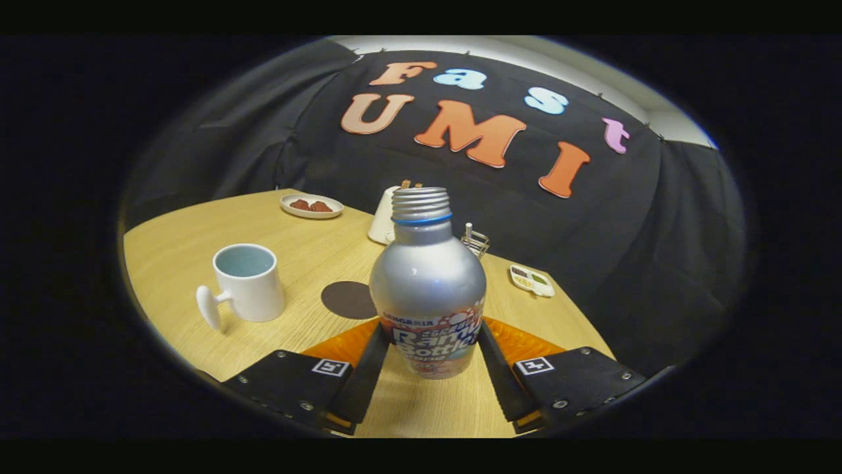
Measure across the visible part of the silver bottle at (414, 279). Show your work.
Actual span ≈ 6.1 cm
Edges: (371, 273), (485, 291)
Span in the image = √((485 - 371)² + (291 - 273)²) = 115 px
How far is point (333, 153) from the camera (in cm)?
82.6
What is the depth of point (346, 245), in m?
0.497
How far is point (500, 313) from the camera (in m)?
0.412
